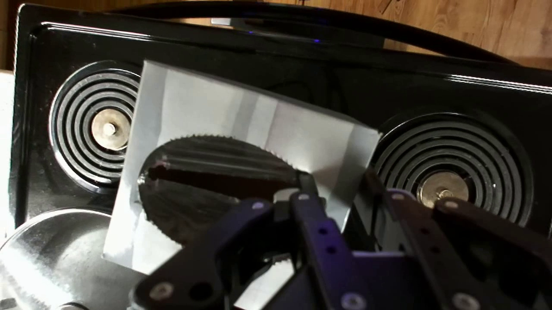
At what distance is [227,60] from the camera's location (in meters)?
0.41

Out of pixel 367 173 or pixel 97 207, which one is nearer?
pixel 367 173

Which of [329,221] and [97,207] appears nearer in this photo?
[329,221]

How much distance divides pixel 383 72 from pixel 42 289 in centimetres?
52.3

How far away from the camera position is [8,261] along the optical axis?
0.37 meters

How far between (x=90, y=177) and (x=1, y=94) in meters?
0.18

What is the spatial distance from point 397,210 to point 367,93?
1.025 feet

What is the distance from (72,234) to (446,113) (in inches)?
19.76

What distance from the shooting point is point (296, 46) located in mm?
404

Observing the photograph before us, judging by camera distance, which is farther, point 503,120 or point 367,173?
point 503,120

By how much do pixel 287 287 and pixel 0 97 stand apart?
541 mm

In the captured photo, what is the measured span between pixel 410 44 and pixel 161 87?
37.3 cm

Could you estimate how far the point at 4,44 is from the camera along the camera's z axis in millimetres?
1232

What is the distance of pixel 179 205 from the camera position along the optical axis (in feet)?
0.52

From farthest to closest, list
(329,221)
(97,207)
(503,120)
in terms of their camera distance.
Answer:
(503,120), (97,207), (329,221)

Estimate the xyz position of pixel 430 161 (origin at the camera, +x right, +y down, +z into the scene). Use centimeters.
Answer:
(19.4, 0.7, 40.3)

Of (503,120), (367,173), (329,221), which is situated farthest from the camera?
(503,120)

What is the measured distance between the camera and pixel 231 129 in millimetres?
162

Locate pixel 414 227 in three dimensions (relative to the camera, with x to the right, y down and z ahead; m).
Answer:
(0.044, 0.023, 0.102)

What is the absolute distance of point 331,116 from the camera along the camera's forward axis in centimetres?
15.7

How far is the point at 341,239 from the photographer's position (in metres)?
0.10

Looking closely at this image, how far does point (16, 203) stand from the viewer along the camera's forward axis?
0.43 metres

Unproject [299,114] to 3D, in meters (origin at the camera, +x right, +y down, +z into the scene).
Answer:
(0.011, -0.020, 0.157)
